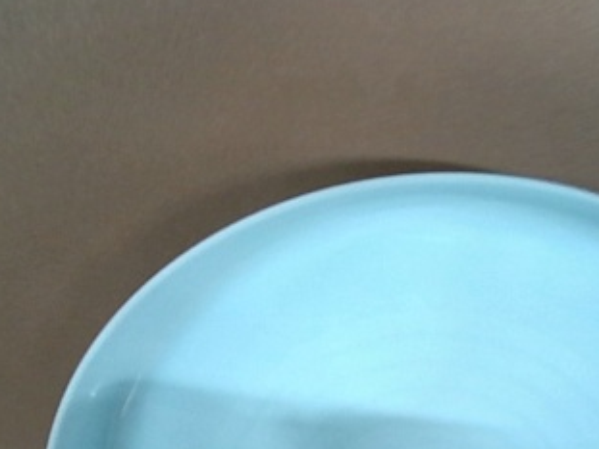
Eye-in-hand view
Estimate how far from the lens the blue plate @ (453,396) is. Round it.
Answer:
7in
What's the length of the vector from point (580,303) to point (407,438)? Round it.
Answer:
2in
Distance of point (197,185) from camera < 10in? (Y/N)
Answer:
Y
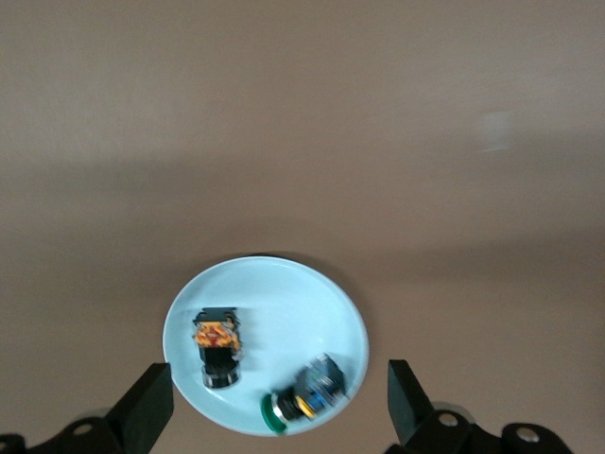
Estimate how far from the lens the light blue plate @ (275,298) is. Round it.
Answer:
13in
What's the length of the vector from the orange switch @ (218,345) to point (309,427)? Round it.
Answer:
5in
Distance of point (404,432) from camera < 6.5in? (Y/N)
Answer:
Y
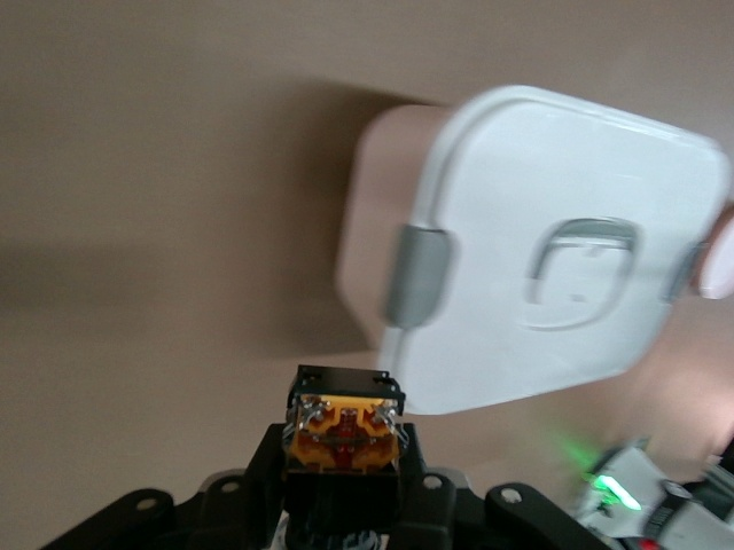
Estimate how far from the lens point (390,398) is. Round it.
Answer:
5in
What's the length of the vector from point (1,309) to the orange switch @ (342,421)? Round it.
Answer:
12in
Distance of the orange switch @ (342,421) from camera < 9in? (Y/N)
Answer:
Y
